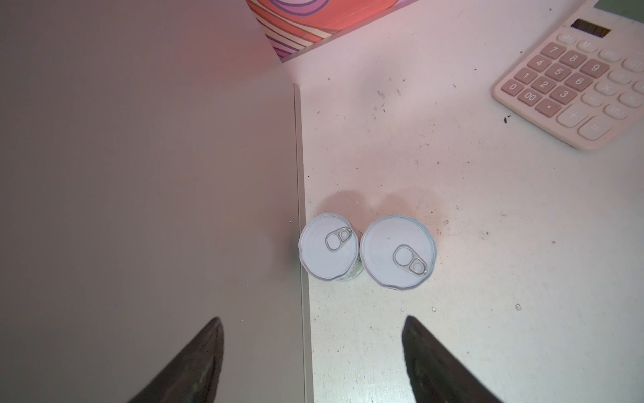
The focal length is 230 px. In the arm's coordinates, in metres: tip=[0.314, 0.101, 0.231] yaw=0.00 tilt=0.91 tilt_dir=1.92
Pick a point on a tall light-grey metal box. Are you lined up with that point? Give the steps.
Tall light-grey metal box: pixel (139, 175)
Spot straight below the gripper: (378, 304)
Error right in the image ≈ -0.095 m
Error up in the image ≈ 0.075 m
Image right, in the arm's axes = (cos(yaw), sin(yaw)) = (cos(0.00), sin(0.00)) = (1.000, 0.000)
Image up, in the arm's axes = (-sin(yaw), cos(yaw)) = (0.000, 1.000)
Move = error right · image right + error up · image up = -0.095 · (1.000, 0.000) + 0.075 · (0.000, 1.000) = (-0.095, 0.075) m
Target = tip + move = (0.314, 0.101) + (-0.095, 0.075) = (0.219, 0.176) m
Length of the move = √((-0.095)² + 0.075²) = 0.121 m
Lined up (within 0.02 m)? 0.121 ≥ 0.02, so no
